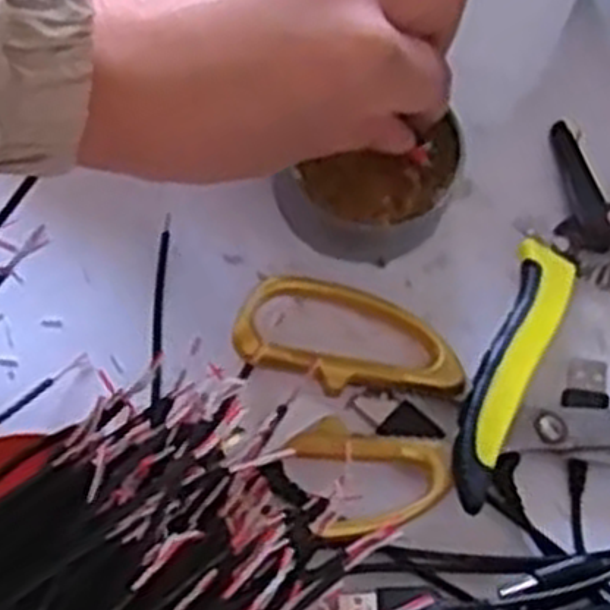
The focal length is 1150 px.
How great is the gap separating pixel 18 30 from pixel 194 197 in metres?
0.130

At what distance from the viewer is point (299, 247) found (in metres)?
0.423

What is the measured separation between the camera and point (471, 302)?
1.368ft

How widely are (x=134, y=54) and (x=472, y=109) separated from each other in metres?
0.154

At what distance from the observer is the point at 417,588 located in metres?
0.365

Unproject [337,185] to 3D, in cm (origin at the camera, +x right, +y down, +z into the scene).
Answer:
(1.1, -4.2, 42.2)

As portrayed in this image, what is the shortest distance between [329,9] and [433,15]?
46 millimetres

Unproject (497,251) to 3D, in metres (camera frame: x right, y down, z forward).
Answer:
(0.069, -0.019, 0.428)

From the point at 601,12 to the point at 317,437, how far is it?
217mm

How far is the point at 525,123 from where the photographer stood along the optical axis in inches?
17.63

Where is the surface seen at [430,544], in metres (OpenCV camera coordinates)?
(0.041, 0.079, 0.377)

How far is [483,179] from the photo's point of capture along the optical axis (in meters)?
0.439

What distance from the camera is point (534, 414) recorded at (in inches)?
15.37

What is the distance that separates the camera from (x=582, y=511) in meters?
0.389

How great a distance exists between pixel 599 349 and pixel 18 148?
0.710 feet

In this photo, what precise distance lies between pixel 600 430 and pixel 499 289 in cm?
6.3

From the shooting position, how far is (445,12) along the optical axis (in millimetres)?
362

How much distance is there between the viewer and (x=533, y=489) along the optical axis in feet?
1.272
